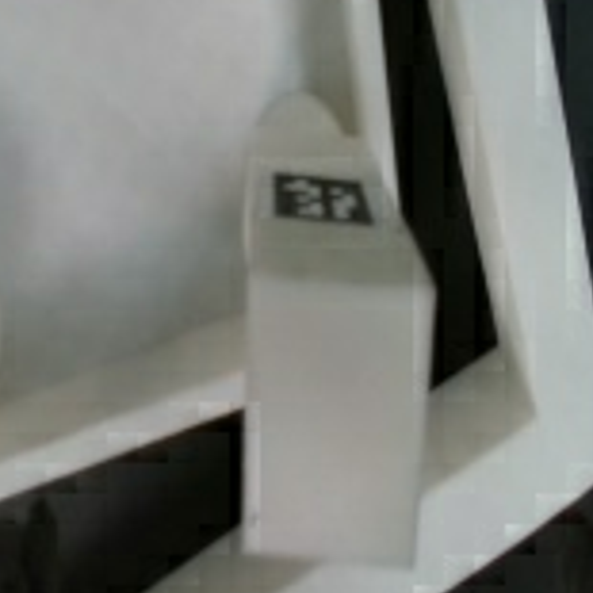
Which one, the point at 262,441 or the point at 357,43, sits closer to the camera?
the point at 262,441

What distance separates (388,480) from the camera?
10.5 cm

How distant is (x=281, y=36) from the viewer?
0.589ft

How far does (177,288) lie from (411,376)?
0.109 m

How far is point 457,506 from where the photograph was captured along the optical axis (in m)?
0.182

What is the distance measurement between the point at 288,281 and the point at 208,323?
10.3 centimetres

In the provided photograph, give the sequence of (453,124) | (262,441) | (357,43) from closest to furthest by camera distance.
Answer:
1. (262,441)
2. (357,43)
3. (453,124)

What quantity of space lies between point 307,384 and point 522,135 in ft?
0.294

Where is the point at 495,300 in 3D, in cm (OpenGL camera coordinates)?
(6.1, -0.1, -18.9)

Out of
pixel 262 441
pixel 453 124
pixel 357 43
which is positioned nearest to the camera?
pixel 262 441

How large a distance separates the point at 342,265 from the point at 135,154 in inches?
4.02

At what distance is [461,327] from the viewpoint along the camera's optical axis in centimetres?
20.2

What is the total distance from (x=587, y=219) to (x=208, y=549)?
13.9cm

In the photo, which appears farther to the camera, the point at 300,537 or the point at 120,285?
the point at 120,285

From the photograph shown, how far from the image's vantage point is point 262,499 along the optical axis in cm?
10.5

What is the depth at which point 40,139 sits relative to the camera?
18.1 centimetres

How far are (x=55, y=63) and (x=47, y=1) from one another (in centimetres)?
1.0

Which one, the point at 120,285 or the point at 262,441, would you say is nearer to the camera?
the point at 262,441

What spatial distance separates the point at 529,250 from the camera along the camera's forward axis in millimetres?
168

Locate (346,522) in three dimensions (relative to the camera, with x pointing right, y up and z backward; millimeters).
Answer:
(9, -22, -106)

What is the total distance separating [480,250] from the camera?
0.629 feet

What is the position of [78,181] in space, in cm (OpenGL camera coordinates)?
(-6.8, 2.0, -18.4)

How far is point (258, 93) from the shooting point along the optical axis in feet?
0.599
